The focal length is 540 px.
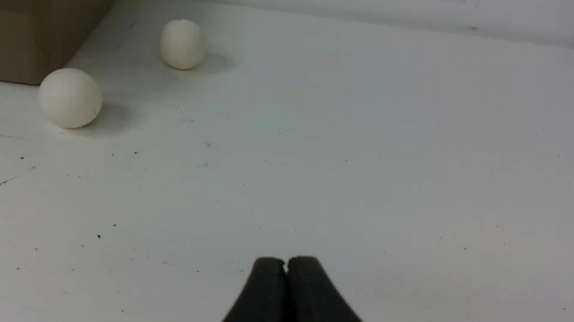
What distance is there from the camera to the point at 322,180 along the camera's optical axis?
372mm

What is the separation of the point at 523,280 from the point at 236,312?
0.280 m

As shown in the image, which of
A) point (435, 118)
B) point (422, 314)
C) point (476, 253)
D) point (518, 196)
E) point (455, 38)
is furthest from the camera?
point (455, 38)

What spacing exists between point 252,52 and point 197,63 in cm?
6.6

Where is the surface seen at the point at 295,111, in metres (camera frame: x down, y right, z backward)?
(-0.039, 0.006, -0.433)

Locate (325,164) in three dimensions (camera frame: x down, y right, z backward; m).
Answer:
(0.002, 0.027, -0.385)

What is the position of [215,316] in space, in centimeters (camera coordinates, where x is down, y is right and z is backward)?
(8.0, -3.6, -27.8)

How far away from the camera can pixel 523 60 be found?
21.73 inches

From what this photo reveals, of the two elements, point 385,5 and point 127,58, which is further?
point 385,5

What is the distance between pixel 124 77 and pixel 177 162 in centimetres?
11.6

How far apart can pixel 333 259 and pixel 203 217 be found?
82 millimetres

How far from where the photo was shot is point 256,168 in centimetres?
37.2

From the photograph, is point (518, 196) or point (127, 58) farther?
point (127, 58)

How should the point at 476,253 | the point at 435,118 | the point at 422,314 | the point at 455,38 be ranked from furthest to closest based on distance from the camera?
the point at 455,38 → the point at 435,118 → the point at 476,253 → the point at 422,314

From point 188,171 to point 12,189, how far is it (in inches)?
4.19

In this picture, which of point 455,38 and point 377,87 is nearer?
point 377,87

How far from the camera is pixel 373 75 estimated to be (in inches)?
19.40

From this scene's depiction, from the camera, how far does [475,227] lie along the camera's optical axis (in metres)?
0.356

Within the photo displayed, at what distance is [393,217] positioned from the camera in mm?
352

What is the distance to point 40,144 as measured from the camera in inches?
14.28

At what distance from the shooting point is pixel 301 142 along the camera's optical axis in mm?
402

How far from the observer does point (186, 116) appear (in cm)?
40.9

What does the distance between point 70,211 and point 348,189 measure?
17.6cm
